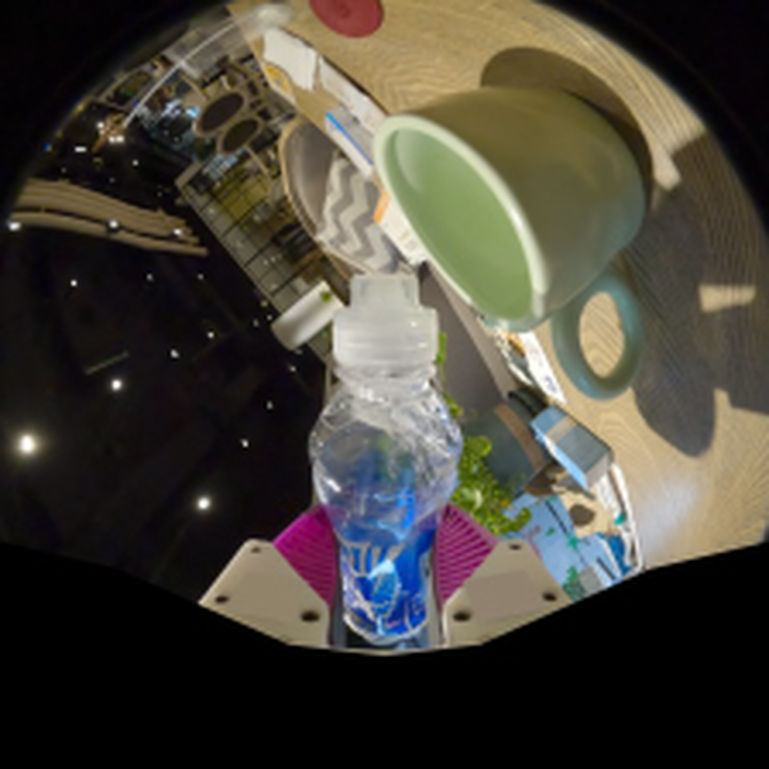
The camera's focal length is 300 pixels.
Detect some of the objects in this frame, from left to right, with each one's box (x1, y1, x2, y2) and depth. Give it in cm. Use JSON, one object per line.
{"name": "white cylinder", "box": [271, 282, 343, 350], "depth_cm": 514.9}
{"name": "gray zigzag cushion", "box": [316, 151, 402, 275], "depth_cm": 102.5}
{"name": "green mug", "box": [374, 86, 645, 398], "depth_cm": 6.1}
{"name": "green plant", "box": [436, 333, 529, 536], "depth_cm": 35.4}
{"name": "light blue box", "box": [532, 405, 615, 491], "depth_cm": 27.6}

